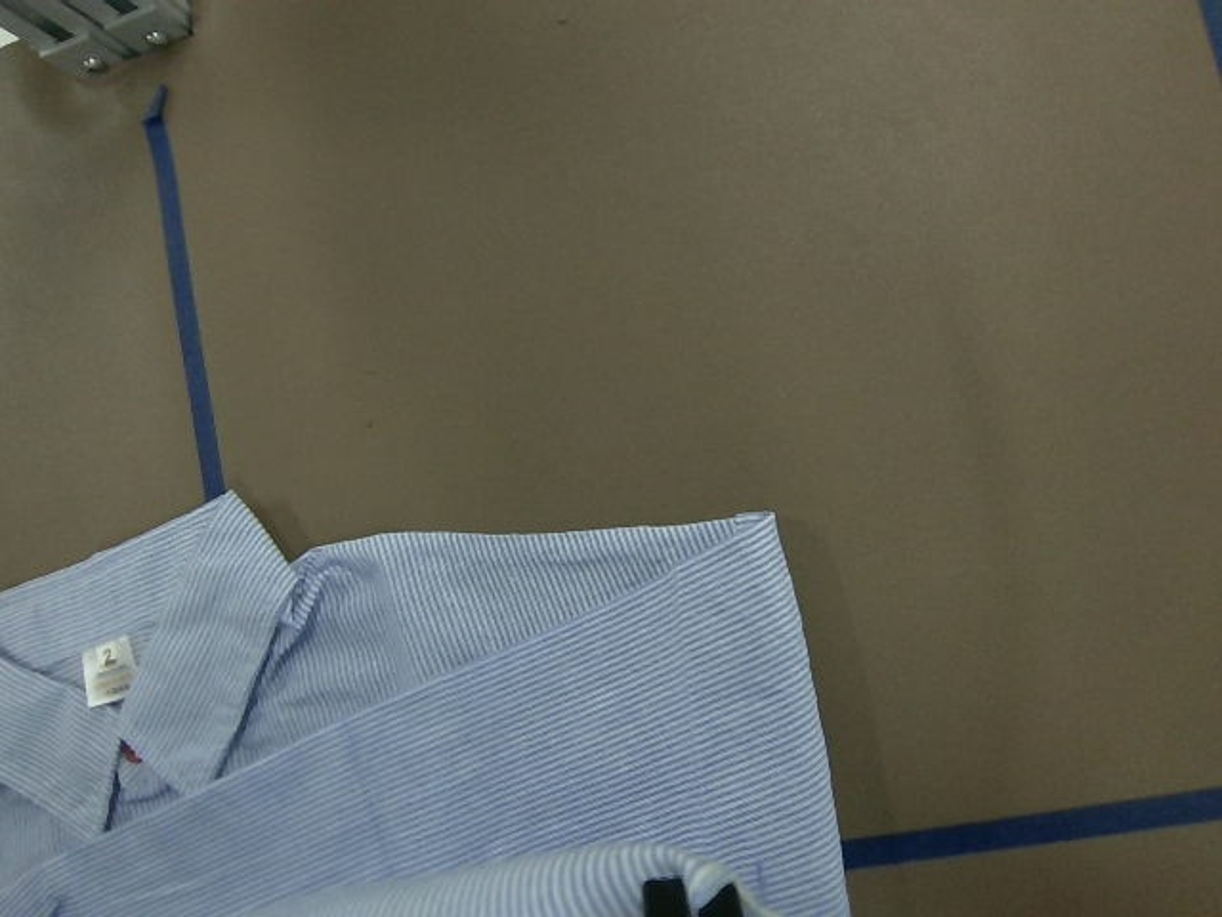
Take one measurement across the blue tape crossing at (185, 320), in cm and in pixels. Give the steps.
Actual size ≈ 17.8 cm
Endpoints: (153, 97), (212, 498)
Size in pixels = √((212 - 153)² + (498 - 97)²) = 405 px
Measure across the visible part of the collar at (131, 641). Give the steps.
Actual size ≈ 10.7 cm
Endpoints: (94, 556), (194, 787)
Size in pixels = √((194 - 94)² + (787 - 556)²) = 252 px
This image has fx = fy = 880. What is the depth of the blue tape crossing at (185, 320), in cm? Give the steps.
Depth = focal length · actual size / size in pixels = 880 · 17.8 / 405 = 38.7 cm
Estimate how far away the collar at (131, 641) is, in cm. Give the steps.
Depth = focal length · actual size / size in pixels = 880 · 10.7 / 252 = 37.4 cm
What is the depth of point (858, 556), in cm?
30.2
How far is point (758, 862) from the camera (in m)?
0.30
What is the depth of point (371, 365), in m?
0.35
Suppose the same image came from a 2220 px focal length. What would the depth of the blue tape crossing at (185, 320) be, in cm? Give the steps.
Depth = focal length · actual size / size in pixels = 2220 · 17.8 / 405 = 97.6 cm
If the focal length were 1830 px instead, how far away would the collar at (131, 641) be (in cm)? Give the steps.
Depth = focal length · actual size / size in pixels = 1830 · 10.7 / 252 = 77.7 cm
